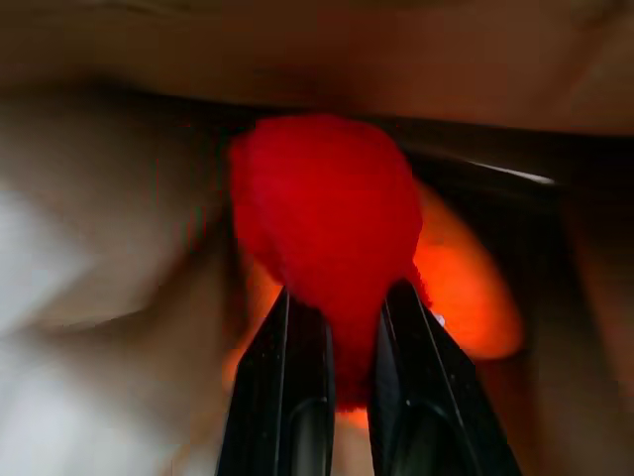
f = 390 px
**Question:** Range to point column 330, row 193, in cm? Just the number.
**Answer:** 7.1

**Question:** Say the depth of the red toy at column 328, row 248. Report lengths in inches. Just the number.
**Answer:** 2.7

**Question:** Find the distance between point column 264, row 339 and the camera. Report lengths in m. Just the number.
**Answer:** 0.064

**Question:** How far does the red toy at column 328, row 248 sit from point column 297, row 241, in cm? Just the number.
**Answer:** 0.5

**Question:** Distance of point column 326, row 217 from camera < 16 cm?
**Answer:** yes

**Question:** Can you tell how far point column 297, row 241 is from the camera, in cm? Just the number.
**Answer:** 6.9

